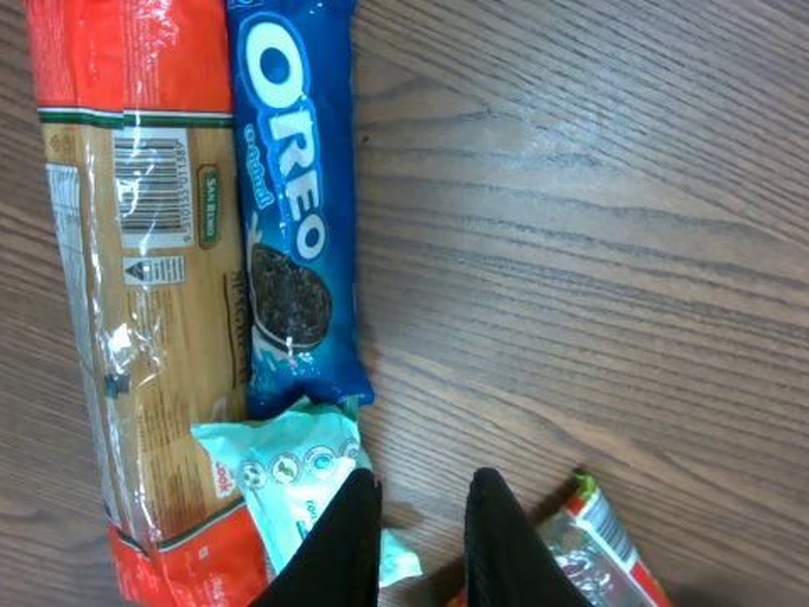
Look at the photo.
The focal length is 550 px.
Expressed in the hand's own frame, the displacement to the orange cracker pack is ten centimetres left, seven centimetres up and fourteen centimetres forward.
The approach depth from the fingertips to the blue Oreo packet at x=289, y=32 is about fifteen centimetres.
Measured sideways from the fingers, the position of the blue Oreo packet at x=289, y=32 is five centimetres left.
